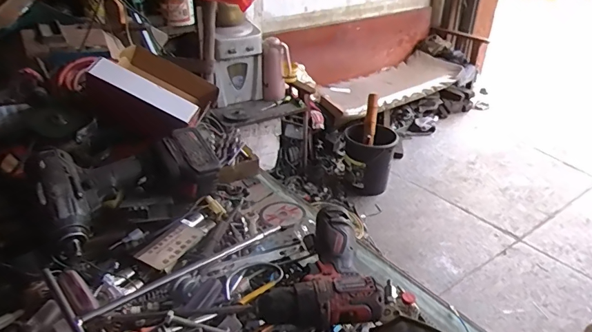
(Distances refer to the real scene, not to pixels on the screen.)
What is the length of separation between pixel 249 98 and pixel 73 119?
166.0 centimetres

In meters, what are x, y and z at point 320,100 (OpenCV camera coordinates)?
(0.155, -0.417, 2.700)

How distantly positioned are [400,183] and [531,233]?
78.2cm

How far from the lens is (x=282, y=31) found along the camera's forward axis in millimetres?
2845

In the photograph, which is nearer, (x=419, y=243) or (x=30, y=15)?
(x=30, y=15)

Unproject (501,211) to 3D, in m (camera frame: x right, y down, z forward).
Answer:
(1.217, 0.267, 2.520)

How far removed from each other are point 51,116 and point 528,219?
8.137 feet

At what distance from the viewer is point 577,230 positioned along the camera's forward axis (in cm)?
236.6

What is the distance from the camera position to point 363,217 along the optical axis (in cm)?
238.4

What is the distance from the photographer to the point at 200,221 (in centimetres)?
68.8

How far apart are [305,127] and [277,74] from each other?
0.345 meters

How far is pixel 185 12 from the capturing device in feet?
6.390

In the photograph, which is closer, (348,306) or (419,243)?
(348,306)

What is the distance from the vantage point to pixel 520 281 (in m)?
2.029

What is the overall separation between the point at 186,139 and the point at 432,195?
7.331 ft

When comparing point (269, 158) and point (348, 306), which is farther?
point (269, 158)

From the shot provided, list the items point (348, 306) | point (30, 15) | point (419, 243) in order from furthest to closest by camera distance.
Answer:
1. point (419, 243)
2. point (30, 15)
3. point (348, 306)

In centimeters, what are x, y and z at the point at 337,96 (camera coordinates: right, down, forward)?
(28.4, -47.1, 290.0)

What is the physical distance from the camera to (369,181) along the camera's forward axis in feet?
8.367

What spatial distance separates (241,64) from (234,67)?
0.042m

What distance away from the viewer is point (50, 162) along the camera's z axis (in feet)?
2.070

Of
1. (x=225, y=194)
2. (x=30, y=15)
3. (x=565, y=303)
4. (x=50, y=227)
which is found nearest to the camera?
(x=50, y=227)

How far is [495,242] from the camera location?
7.389ft
